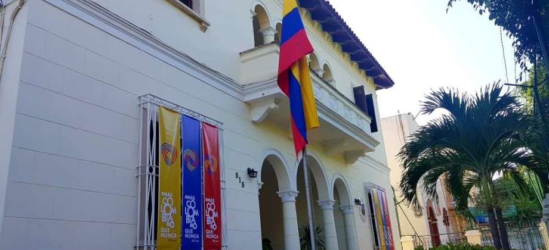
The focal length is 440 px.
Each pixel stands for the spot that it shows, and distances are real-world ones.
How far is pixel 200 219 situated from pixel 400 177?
839 inches

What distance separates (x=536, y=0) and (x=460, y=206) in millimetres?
6012

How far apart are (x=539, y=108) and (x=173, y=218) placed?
20.2 feet

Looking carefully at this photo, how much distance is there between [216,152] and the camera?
7758 millimetres

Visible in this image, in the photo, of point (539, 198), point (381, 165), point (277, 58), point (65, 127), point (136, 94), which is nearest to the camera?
point (65, 127)

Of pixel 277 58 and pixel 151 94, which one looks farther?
pixel 277 58

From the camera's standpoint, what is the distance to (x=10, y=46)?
5.33m

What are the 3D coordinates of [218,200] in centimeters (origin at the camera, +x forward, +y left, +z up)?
(746, 95, -128)

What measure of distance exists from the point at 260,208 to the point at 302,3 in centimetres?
631

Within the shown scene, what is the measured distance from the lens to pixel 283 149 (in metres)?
10.3

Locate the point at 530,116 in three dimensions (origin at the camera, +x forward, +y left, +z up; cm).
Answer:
(912, -525, 17)

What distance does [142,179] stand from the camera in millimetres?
6230

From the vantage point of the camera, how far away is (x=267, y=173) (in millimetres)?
13289

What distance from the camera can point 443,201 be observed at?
3000cm

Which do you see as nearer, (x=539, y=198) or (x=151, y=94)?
(x=151, y=94)

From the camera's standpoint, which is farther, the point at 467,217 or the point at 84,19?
the point at 467,217

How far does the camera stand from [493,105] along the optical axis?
9641 mm

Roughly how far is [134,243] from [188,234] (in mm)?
925

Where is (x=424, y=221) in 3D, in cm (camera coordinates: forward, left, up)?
(2494, -842, -544)

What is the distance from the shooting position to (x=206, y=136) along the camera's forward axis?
7617 mm

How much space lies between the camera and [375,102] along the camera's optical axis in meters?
18.8

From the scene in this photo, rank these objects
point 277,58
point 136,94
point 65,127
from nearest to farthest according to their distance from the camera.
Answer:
point 65,127 < point 136,94 < point 277,58

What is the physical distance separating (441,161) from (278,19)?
5380 millimetres
